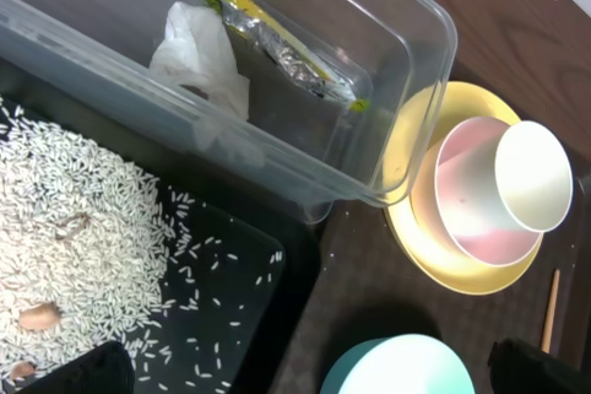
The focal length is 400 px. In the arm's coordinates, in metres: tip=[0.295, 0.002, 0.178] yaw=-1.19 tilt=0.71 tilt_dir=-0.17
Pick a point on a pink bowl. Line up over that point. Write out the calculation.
Pink bowl: pixel (497, 248)
Going straight down, the gripper lands at: (190, 304)
Error right in the picture ≈ 0.216 m
Error up in the picture ≈ 0.042 m
Picture right, in the arm's axes = (cos(yaw), sin(yaw)) = (cos(-1.19), sin(-1.19)) = (0.372, -0.928)
Picture up, in the arm's axes = (-sin(yaw), cos(yaw)) = (0.928, 0.372)
Move = error right * picture right + error up * picture up = 0.216 * (0.372, -0.928) + 0.042 * (0.928, 0.372) = (0.119, -0.185) m
Goal = tip + move = (0.295, 0.002) + (0.119, -0.185) = (0.414, -0.183) m
Length of the move = sqrt(0.119^2 + (-0.185)^2) = 0.220 m
Already lined up (within 0.02 m)? 0.220 >= 0.02, so no
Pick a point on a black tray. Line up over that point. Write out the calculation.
Black tray: pixel (271, 232)
Going straight down, the gripper lands at: (190, 304)
Error right in the picture ≈ 0.053 m
Error up in the picture ≈ 0.050 m
Picture right, in the arm's axes = (cos(yaw), sin(yaw)) = (cos(-1.19), sin(-1.19)) = (0.372, -0.928)
Picture up, in the arm's axes = (-sin(yaw), cos(yaw)) = (0.928, 0.372)
Move = error right * picture right + error up * picture up = 0.053 * (0.372, -0.928) + 0.050 * (0.928, 0.372) = (0.066, -0.031) m
Goal = tip + move = (0.295, 0.002) + (0.066, -0.031) = (0.361, -0.029) m
Length of the move = sqrt(0.066^2 + (-0.031)^2) = 0.073 m
Already lined up (within 0.02 m)? 0.073 >= 0.02, so no
